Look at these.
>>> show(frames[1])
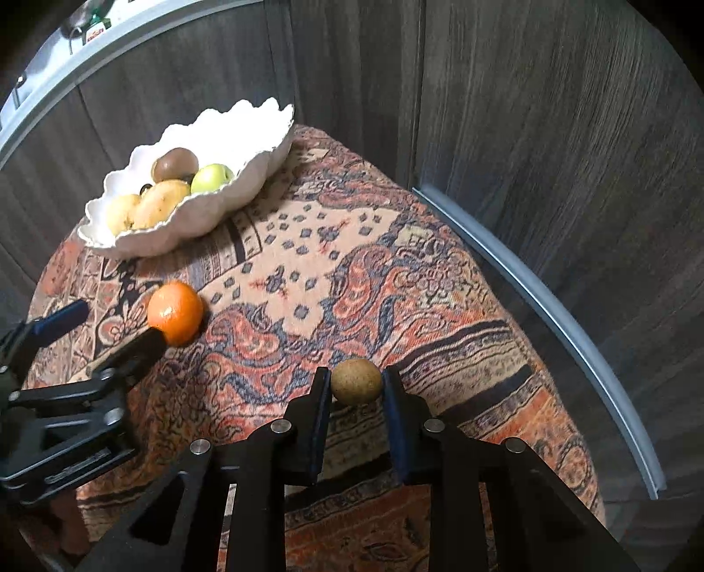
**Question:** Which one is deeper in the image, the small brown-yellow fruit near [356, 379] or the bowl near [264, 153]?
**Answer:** The bowl

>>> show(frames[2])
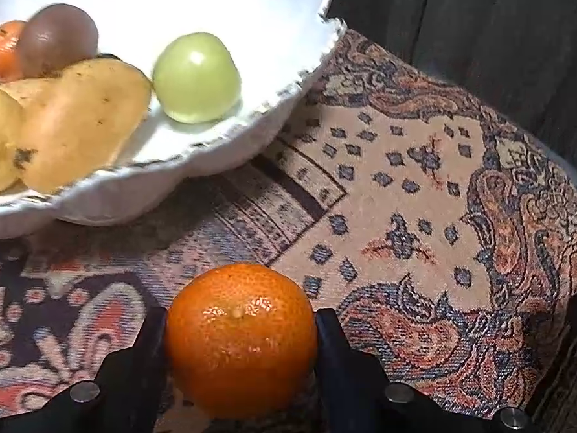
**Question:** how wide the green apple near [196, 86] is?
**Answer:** About 1.7 inches

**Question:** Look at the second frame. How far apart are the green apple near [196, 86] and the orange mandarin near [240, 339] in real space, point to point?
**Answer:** About 5.1 inches

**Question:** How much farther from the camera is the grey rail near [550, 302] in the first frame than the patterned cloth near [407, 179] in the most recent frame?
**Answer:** 1.8 inches

